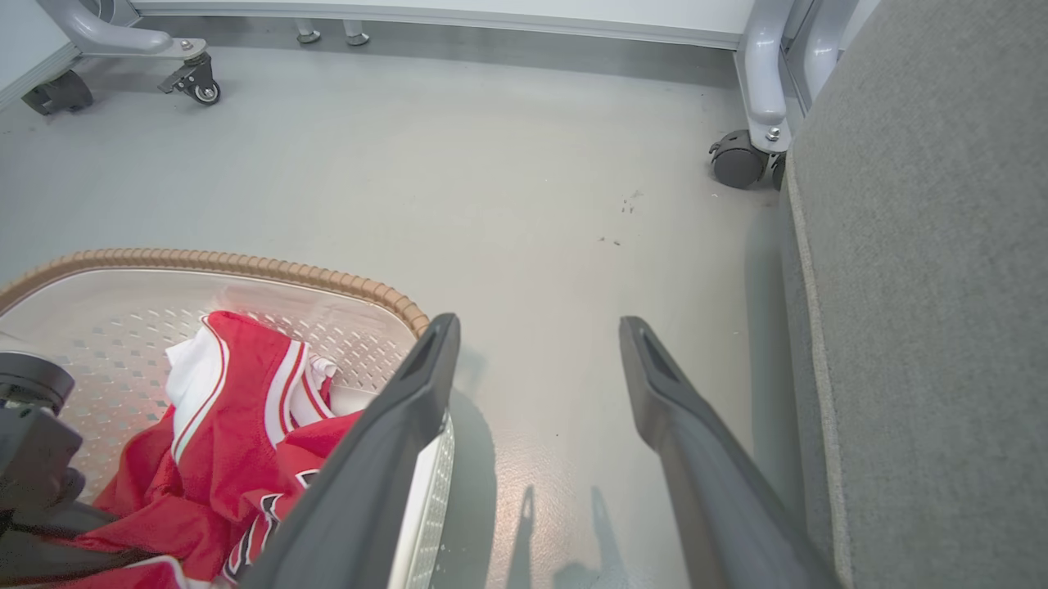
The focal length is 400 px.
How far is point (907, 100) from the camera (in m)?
0.195
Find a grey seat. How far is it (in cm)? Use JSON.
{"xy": [914, 191], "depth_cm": 17.8}
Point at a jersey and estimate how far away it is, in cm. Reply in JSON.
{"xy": [209, 483], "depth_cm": 23.1}
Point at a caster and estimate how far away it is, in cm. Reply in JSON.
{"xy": [740, 160], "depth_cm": 42.9}
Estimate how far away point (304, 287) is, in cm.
23.1
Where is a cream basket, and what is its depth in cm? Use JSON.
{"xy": [107, 305], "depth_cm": 25.5}
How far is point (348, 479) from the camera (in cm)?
6.3
